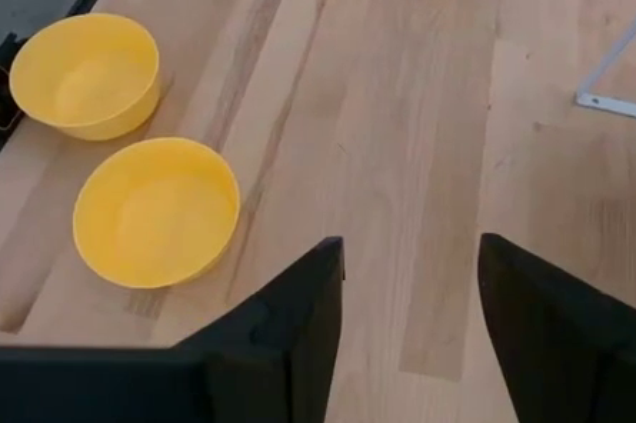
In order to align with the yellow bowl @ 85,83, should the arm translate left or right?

Pretty sure it's left.

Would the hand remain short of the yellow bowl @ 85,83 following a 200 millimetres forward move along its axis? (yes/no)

yes

